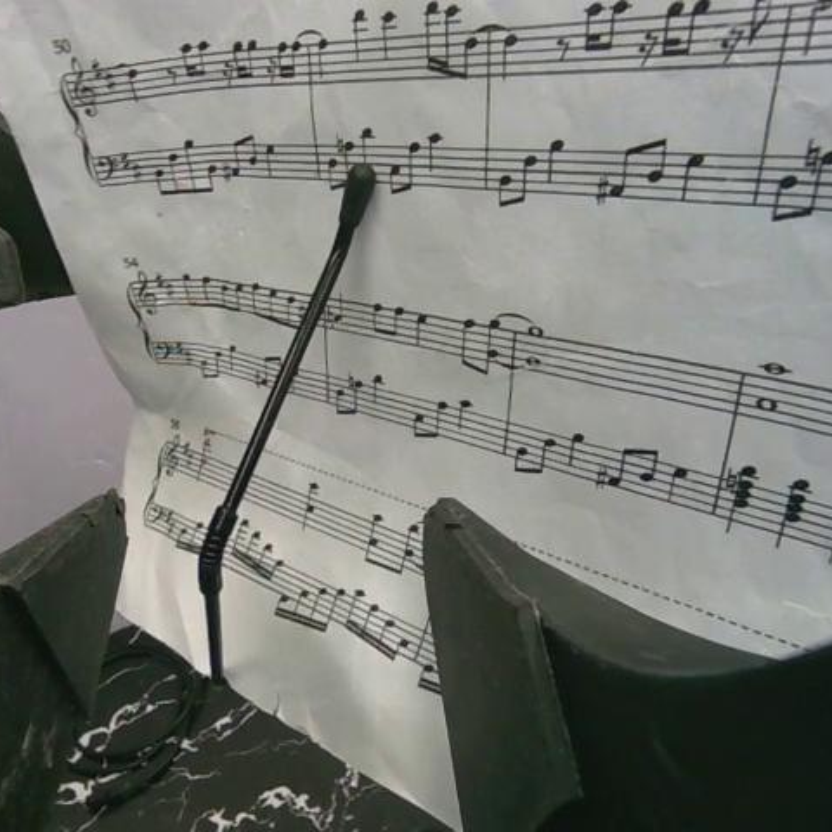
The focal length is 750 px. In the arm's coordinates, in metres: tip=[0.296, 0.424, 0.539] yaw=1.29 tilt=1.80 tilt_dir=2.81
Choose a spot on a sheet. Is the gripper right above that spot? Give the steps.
Sheet: pixel (676, 342)
Going straight down, the gripper lands at: (325, 669)
Gap right in the image ≈ 0.076 m
Gap up in the image ≈ -0.003 m
Image right, in the arm's axes = (cos(yaw), sin(yaw)) = (cos(1.29), sin(1.29)) = (0.277, 0.961)
Image up, in the arm's axes = (-sin(yaw), cos(yaw)) = (-0.961, 0.277)
Move = gap right × image right + gap up × image up = 0.076 × (0.277, 0.961) + (-0.003) × (-0.961, 0.277) = (0.024, 0.072) m
Goal = tip + move = (0.296, 0.424) + (0.024, 0.072) = (0.320, 0.496) m
Length of the move = √(0.024² + 0.072²) = 0.076 m
Lined up (within 0.02 m)? 0.076 ≥ 0.02, so no
